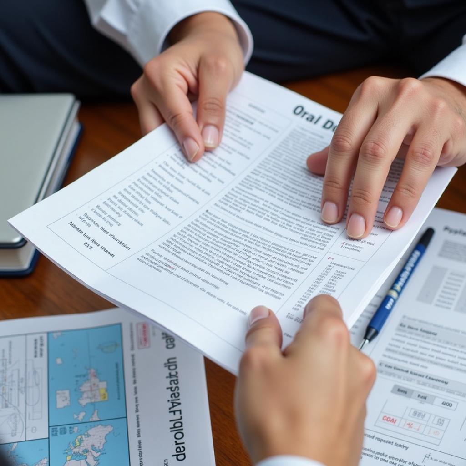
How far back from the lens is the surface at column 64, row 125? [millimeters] 735
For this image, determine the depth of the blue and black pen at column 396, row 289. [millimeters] 614
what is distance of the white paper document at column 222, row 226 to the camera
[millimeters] 580
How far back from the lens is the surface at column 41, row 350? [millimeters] 601
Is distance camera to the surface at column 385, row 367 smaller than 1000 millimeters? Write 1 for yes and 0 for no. 1
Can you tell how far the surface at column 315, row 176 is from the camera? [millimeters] 633
